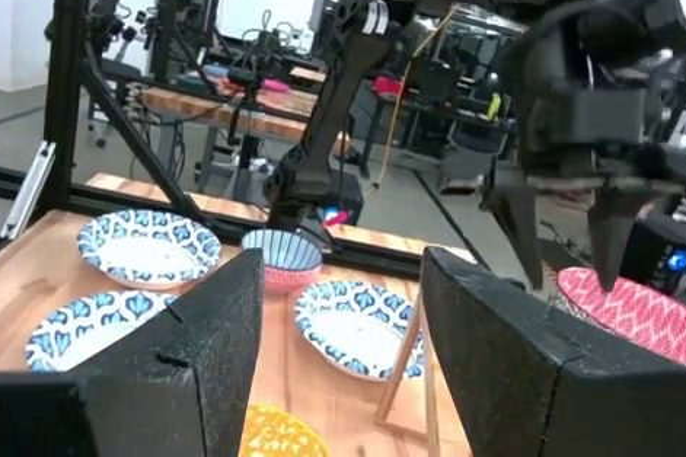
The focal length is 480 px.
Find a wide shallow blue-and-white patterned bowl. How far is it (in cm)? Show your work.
Pixel: (102, 316)
Endpoints: (26, 361), (143, 291)
Apparent size = sqrt((143 - 26)**2 + (361 - 291)**2) = 136 px
Actual size ~ 14.0 cm
Depth = focal length * actual size / apparent size = 480 * 14.0 / 136 = 49.4 cm
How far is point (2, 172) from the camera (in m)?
0.782
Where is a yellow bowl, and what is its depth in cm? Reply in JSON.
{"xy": [277, 435], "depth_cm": 39.2}
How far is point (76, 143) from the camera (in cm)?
74.8
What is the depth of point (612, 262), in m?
0.343
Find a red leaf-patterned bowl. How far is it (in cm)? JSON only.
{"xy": [640, 313], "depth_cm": 36.9}
